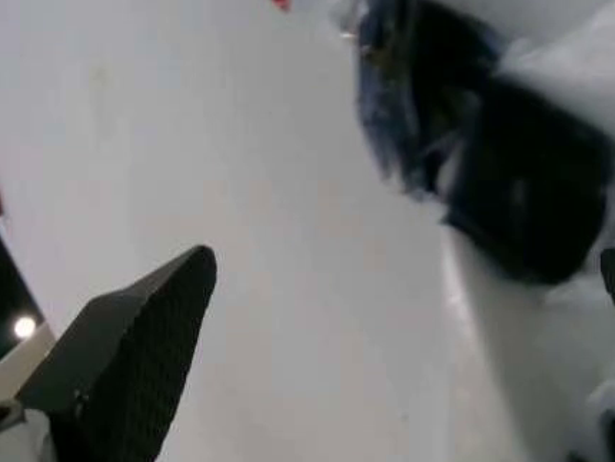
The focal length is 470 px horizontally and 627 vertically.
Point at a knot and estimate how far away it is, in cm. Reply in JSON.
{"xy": [521, 179], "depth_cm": 14.3}
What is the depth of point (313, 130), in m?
0.223
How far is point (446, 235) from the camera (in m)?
0.177
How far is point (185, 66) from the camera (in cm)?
28.2
